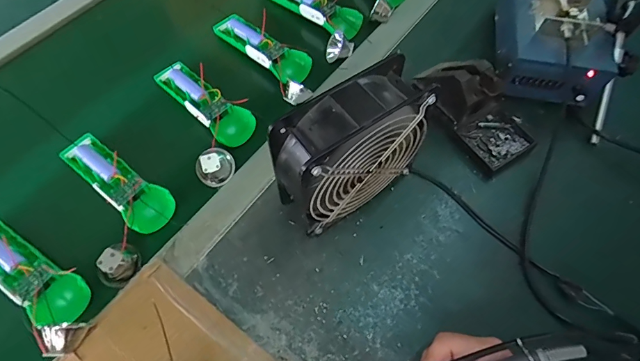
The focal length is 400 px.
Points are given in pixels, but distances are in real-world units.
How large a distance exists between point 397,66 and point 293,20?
0.286 metres

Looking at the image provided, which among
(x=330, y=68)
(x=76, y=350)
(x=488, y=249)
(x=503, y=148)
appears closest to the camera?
(x=76, y=350)

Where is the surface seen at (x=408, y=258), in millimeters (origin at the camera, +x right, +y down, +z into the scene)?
(91, 80, 407)

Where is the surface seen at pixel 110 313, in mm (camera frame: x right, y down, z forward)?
(-198, 126, 374)

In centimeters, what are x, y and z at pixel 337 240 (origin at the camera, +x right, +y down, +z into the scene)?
(1.8, 6.3, 41.9)

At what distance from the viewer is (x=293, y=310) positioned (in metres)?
0.384

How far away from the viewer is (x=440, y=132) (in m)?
0.463

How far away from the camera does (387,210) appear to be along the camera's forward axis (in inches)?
17.09

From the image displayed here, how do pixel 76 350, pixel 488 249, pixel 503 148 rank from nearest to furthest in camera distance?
pixel 76 350 → pixel 488 249 → pixel 503 148

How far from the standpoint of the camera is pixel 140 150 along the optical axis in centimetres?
79.6

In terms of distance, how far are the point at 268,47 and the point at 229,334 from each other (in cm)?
34.4

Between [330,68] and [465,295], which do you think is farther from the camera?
[330,68]

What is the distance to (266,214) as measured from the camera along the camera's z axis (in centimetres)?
43.4

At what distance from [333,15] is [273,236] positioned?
30.5cm

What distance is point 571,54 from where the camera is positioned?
0.390 metres

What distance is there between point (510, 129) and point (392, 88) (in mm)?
185

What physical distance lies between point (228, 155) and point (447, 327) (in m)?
0.291

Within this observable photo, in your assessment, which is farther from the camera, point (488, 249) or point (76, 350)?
point (488, 249)

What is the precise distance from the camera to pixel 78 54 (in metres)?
0.710

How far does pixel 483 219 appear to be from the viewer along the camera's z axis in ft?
1.376

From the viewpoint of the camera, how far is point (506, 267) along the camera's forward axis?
397 millimetres

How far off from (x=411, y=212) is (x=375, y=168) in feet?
0.289
